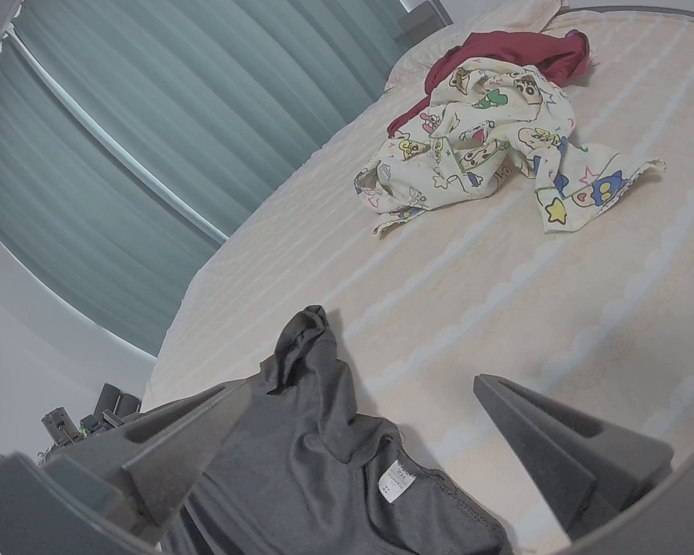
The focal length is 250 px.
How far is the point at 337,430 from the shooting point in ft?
0.63

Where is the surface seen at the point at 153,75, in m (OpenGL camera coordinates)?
(-1.074, 1.070, -0.882)

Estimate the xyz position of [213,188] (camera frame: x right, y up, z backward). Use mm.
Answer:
(-822, 527, -1352)

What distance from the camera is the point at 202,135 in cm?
115.6

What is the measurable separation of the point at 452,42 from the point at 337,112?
875 mm

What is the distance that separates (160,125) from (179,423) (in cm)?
167.6

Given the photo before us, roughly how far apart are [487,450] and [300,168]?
117.0cm

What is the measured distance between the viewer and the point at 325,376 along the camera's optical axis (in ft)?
0.78

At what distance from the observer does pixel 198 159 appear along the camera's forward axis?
122.9 centimetres

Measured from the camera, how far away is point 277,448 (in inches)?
9.66

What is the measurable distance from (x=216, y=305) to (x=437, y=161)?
2.310 feet

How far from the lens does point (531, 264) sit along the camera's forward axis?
0.601 feet

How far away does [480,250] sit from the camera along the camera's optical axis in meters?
0.23

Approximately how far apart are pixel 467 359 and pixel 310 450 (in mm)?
172

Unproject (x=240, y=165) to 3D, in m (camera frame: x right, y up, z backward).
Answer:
(-0.631, 0.647, -1.314)

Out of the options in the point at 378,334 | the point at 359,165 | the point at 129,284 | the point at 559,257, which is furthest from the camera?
the point at 129,284

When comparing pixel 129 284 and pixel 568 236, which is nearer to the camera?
pixel 568 236

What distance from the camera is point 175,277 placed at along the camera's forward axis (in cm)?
165.4

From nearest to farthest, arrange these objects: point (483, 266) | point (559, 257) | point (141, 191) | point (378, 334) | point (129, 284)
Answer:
point (559, 257)
point (483, 266)
point (378, 334)
point (141, 191)
point (129, 284)

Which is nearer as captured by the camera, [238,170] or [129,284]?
[238,170]

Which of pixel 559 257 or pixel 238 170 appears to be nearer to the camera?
pixel 559 257

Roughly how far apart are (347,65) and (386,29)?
35.1 cm

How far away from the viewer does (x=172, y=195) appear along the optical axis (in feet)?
4.25
